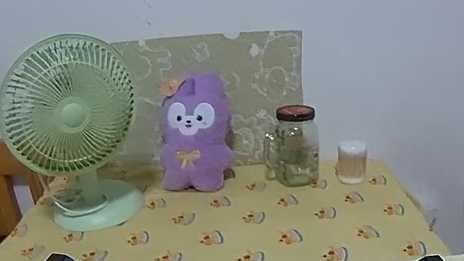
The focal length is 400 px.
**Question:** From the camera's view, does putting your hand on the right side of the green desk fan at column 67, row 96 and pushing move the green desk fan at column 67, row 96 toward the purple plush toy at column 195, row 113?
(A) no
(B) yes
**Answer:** (A) no

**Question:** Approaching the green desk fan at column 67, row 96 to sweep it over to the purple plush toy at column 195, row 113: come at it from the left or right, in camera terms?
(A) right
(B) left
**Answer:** (B) left

